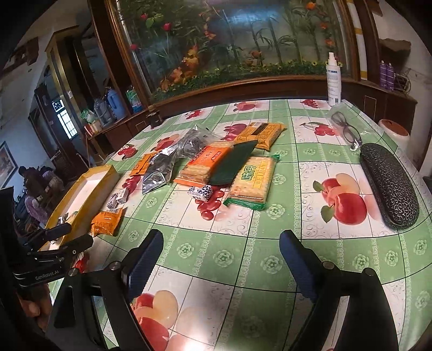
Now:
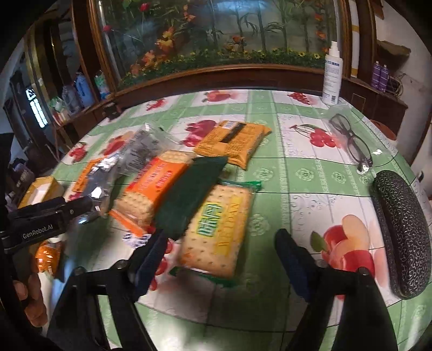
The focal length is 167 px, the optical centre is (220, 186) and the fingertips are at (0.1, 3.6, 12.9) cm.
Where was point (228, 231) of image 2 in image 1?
[260, 177]
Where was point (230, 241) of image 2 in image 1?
[262, 182]
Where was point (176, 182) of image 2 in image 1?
[224, 157]
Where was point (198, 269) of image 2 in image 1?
[243, 196]
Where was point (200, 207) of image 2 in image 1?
[242, 167]
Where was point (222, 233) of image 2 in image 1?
[256, 178]
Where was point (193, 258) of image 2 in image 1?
[239, 191]
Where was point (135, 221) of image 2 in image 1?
[197, 180]
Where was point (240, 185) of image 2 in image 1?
[266, 156]
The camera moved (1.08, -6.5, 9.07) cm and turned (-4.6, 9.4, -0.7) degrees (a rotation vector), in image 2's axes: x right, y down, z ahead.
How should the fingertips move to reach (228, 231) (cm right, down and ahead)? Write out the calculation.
In image 1: (260, 177)
Lens distortion: small
Corrected for the turn = (260, 177) rotated by (4.6, -9.4, 0.7) degrees = (232, 164)
Parallax in y = 164 - 231 = -67 px
Pixels from centre = 164 - 186 = -22 px
Depth = (focal length · move down - pixels from centre · move ahead) / parallax = (167 · (-6.5) - (-22) · 9.07) / (-67) = (-1085.5 - (-199.54)) / (-67) = -885.96 / (-67) = 13.2 cm
Right of the camera = (x - centre x) · depth / focal length = (228 - 220) · 13.2 / 167 = 0.6 cm
Down from the camera = (y - centre y) · depth / focal length = (231 - 186) · 13.2 / 167 = 3.6 cm
Offset = (right, down, depth) - fingertips = (0.6, 3.6, 13.2) - (0.1, 3.6, 12.9) = (0.5, 0.0, 0.3) cm
Between the fingers? yes
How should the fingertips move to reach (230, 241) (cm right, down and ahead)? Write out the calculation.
In image 1: (262, 182)
Lens distortion: small
Corrected for the turn = (262, 182) rotated by (4.6, -9.4, 0.7) degrees = (234, 169)
Parallax in y = 169 - 241 = -72 px
Pixels from centre = 169 - 186 = -17 px
Depth = (focal length · move down - pixels from centre · move ahead) / parallax = (167 · (-6.5) - (-17) · 9.07) / (-72) = (-1085.5 - (-154.19)) / (-72) = -931.31 / (-72) = 12.9 cm
Right of the camera ≈ 0.8 cm
Down from the camera ≈ 4.5 cm
Offset = (right, down, depth) - fingertips = (0.8, 4.5, 12.9) - (0.1, 3.6, 12.9) = (0.7, 0.9, 0.0) cm
Between the fingers? yes
